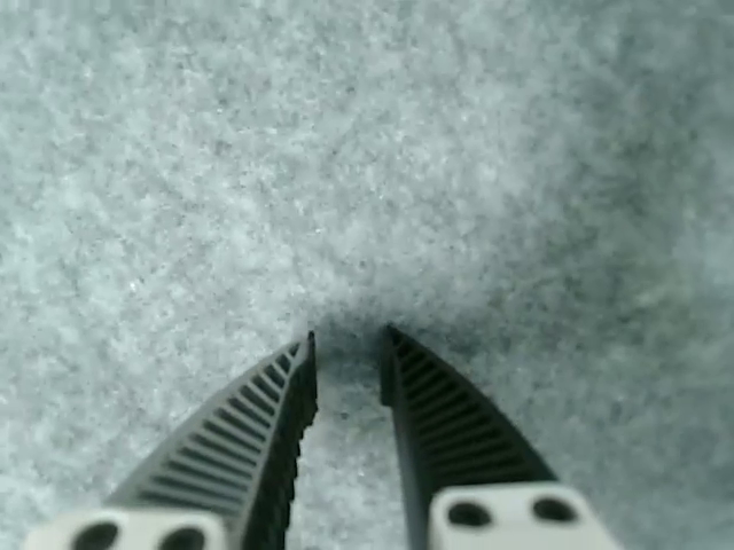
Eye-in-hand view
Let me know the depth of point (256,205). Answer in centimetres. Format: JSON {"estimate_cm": 11.6}
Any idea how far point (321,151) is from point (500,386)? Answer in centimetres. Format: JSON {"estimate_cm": 6.8}
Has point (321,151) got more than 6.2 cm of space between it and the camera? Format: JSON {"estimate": true}
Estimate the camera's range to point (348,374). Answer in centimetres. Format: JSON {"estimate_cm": 12.3}
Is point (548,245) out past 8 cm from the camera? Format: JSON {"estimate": true}
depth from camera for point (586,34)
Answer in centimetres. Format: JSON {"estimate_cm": 10.5}
